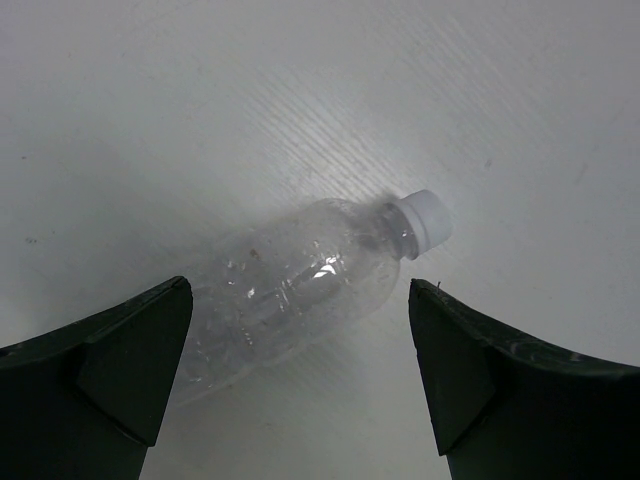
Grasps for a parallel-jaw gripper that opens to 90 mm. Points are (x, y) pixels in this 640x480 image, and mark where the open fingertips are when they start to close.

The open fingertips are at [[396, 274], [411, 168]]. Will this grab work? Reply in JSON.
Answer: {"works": true}

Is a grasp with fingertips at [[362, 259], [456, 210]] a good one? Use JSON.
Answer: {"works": true}

